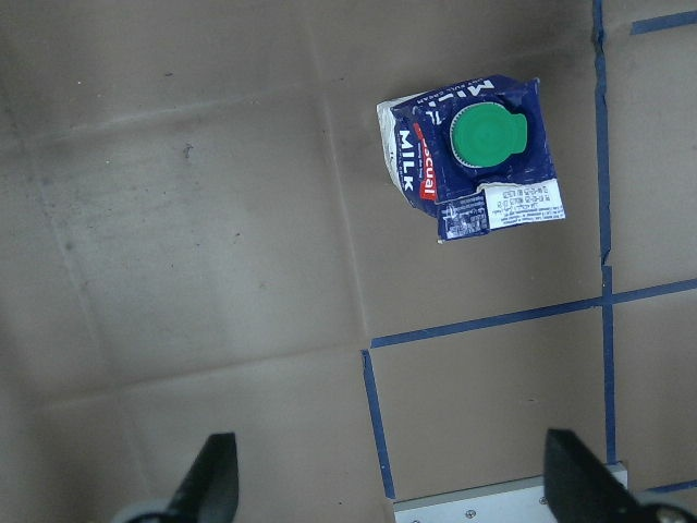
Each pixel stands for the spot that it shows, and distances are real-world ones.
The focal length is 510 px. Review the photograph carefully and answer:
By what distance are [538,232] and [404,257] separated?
4.90 inches

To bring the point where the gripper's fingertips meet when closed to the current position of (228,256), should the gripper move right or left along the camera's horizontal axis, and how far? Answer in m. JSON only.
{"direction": "left", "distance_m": 0.122}

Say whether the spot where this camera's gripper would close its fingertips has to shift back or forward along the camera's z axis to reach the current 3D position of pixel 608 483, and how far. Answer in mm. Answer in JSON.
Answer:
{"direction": "back", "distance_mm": 47}

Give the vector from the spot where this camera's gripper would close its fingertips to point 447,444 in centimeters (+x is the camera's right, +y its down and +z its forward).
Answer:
(8.9, 13.1, 36.7)

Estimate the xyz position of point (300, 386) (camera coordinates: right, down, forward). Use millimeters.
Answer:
(-49, 122, 500)

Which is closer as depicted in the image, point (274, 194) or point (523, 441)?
point (274, 194)

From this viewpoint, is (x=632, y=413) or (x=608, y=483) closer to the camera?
(x=608, y=483)

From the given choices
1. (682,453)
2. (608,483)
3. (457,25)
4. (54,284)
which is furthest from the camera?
(682,453)

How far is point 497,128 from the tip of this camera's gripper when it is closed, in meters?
0.17

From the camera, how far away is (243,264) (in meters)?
0.46

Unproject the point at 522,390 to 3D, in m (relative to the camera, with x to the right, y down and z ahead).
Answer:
(0.174, 0.129, 0.511)

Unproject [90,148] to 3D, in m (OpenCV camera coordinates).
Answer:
(-0.218, -0.096, 0.425)

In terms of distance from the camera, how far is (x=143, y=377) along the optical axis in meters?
0.49

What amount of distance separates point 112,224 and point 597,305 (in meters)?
0.46

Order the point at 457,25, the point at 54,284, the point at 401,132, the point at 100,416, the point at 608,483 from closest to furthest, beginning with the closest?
the point at 608,483 < the point at 401,132 < the point at 457,25 < the point at 54,284 < the point at 100,416

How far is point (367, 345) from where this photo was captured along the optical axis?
49.0 cm

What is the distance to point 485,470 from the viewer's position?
53.9cm

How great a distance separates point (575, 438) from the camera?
0.14 meters

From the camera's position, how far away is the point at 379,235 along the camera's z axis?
45.8 cm

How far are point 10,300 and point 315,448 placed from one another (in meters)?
0.32

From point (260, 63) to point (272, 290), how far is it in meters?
0.20

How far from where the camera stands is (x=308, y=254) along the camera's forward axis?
1.511 ft

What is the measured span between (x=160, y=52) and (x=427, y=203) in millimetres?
266

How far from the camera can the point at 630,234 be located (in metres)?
0.47

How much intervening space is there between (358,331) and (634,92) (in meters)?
0.32

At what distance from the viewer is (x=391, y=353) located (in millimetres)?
493

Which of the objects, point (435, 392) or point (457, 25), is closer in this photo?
point (457, 25)
